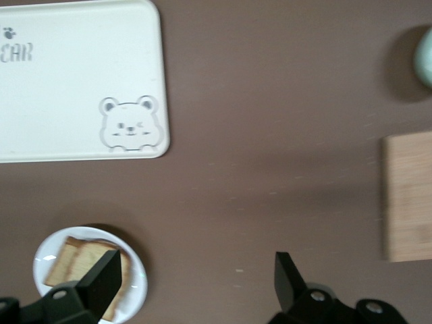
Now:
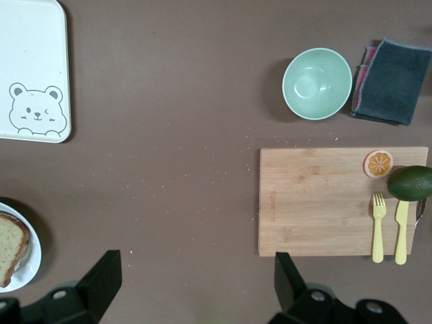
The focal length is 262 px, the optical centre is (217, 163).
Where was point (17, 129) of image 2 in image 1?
[109, 148]
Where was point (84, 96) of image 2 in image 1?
[180, 103]
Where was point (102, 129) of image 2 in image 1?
[201, 137]
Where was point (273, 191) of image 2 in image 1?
[405, 184]
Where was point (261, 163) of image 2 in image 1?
[389, 154]
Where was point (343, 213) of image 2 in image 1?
out of view
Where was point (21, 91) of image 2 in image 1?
[112, 106]
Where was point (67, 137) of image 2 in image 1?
[165, 150]
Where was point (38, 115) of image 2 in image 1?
[132, 129]
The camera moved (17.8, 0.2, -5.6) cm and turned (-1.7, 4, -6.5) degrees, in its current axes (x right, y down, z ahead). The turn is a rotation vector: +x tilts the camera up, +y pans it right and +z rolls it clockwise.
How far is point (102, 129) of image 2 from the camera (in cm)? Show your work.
Match in image 1: (201, 137)
Lens distortion: small
With the camera's turn undone = (201, 137) rotated by (1.7, -4, 6.5) degrees = (186, 126)
Disparity in x = 186 - 102 = 84 px
Pixels from centre = 186 - 217 = -31 px
Depth = (focal length * move right - pixels from centre * move ahead) / disparity = (262 * 17.8 - (-31) * (-5.6)) / 84 = (4663.6 - 173.6) / 84 = 4490 / 84 = 53.5 cm
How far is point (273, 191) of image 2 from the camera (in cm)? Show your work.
Match in image 1: (405, 184)
Lens distortion: small
With the camera's turn undone = (405, 184) rotated by (1.7, -4, 6.5) degrees = (375, 195)
Disparity in x = 375 - 273 = 102 px
Pixels from centre = 375 - 217 = 158 px
Depth = (focal length * move right - pixels from centre * move ahead) / disparity = (262 * 17.8 - 158 * (-5.6)) / 102 = (4663.6 - (-884.8)) / 102 = 5548.4 / 102 = 54.4 cm
